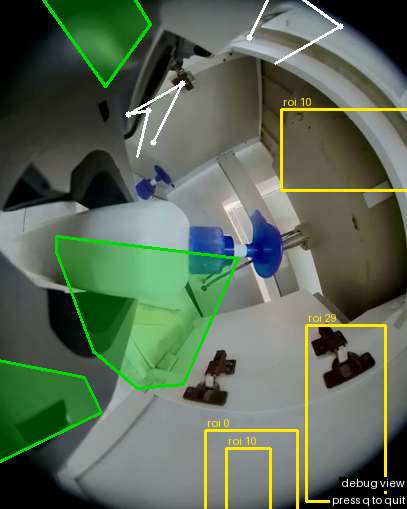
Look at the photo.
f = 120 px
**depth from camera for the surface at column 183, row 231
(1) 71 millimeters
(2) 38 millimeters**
1

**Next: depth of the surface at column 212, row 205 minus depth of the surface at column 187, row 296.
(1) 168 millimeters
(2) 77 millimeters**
1

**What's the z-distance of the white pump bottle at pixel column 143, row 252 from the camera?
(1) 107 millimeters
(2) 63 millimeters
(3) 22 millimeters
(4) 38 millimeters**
2

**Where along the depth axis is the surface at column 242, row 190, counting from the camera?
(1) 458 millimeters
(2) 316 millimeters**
1

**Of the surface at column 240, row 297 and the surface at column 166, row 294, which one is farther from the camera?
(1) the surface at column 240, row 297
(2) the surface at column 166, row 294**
1

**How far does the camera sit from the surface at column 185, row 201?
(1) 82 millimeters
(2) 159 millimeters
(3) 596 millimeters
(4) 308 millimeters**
3

